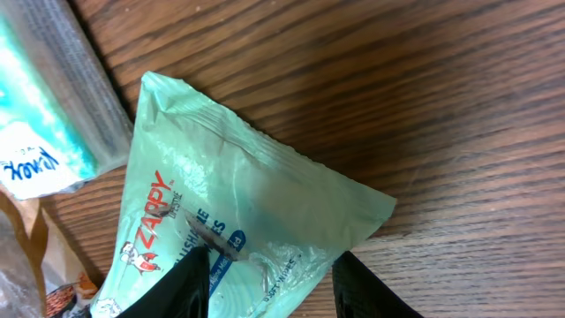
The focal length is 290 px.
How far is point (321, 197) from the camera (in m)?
0.085
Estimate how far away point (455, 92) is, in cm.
7.6
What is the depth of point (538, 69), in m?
0.069
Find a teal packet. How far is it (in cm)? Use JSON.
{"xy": [222, 184], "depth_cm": 8.8}
